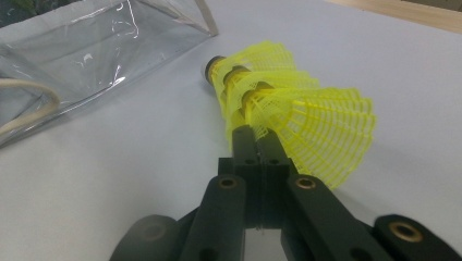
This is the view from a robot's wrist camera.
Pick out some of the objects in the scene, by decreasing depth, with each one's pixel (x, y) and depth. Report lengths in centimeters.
- clear plastic bag: [52, 63], 27.0 cm
- yellow shuttlecock: [326, 133], 14.6 cm

